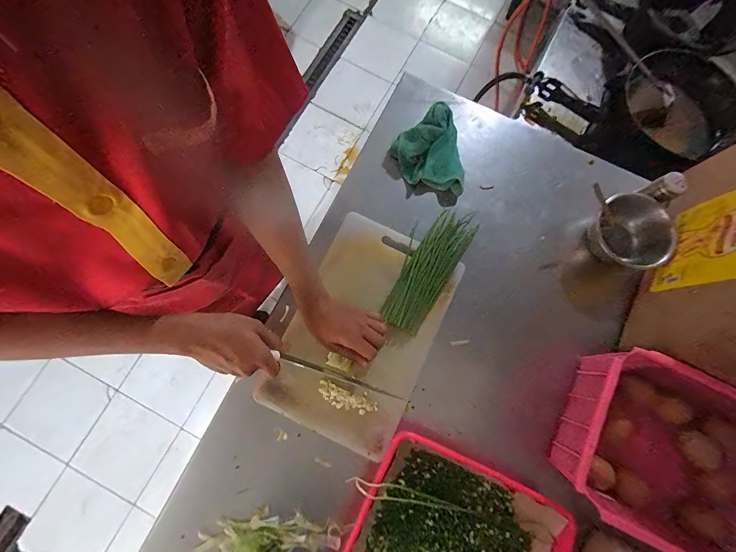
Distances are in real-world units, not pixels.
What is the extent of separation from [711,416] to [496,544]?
0.362 m

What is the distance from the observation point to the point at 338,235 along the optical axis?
0.544 m

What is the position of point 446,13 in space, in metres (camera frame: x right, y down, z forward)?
(0.395, -1.332, 1.577)

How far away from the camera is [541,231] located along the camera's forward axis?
0.560 meters

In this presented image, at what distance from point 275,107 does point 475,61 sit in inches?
63.02

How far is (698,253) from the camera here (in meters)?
0.464

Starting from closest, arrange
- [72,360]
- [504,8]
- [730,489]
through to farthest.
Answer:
[730,489], [72,360], [504,8]

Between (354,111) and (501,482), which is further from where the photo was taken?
(354,111)

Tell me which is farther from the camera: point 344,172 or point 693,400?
point 344,172

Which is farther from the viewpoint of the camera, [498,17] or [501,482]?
[498,17]

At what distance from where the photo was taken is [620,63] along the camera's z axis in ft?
2.309

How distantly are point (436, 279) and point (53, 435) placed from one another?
154.8 centimetres

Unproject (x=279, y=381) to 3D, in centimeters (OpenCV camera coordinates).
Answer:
(-13.9, 16.6, 48.9)

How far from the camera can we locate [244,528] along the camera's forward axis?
45.2 cm

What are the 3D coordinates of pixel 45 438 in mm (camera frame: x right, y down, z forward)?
(-1191, 603, 1147)

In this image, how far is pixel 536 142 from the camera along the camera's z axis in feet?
1.964

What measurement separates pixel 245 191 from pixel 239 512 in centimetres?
46.3

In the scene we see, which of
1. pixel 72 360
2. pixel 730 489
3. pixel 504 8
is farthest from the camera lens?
pixel 504 8

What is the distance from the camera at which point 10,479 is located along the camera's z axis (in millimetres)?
1134

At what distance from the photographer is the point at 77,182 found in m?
0.211

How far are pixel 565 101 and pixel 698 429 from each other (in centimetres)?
77.6

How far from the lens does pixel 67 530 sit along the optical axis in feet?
3.594

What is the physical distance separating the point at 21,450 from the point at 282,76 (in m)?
1.733
